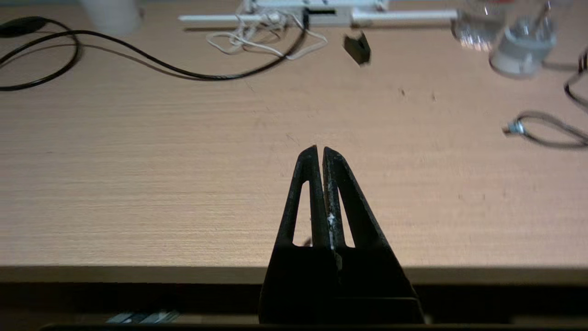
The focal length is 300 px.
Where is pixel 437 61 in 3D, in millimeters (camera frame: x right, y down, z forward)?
(227, -172, 471)

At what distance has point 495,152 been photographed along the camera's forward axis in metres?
0.344

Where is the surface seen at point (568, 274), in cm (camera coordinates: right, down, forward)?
(24.6, 9.4, 26.5)

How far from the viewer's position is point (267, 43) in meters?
0.520

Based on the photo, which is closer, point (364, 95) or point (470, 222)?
point (470, 222)

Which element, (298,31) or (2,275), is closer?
(2,275)

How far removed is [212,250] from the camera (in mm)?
279

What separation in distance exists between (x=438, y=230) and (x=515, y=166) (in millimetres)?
132

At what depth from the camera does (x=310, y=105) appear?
0.414 metres

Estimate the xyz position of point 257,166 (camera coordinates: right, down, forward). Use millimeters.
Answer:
(-44, -4, 343)

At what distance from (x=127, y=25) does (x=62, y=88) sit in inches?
6.68

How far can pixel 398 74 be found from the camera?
45.5 centimetres

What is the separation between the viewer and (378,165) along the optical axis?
1.108 feet

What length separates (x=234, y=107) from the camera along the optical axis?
41.8 cm

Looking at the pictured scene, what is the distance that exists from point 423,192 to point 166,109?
0.352 m

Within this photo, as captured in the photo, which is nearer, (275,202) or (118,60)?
(275,202)

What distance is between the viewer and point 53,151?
37.4cm

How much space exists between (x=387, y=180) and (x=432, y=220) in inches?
2.40

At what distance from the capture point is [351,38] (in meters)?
0.478

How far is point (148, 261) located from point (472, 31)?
0.558 meters

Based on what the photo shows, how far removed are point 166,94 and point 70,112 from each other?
0.138 metres
